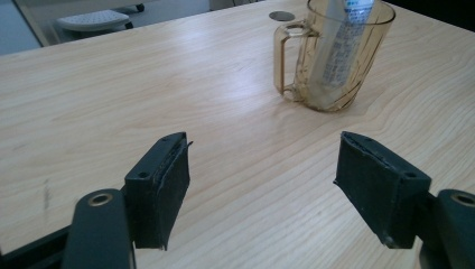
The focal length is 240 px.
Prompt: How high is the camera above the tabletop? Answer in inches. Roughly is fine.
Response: It's 7in up.

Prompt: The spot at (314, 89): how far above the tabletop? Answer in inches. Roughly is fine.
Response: Its height is 1in.

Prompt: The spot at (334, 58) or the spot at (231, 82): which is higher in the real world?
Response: The spot at (334, 58) is higher.

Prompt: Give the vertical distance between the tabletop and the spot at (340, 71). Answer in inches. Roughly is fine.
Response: It's 2in up.

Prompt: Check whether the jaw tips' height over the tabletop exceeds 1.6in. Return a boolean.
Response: true

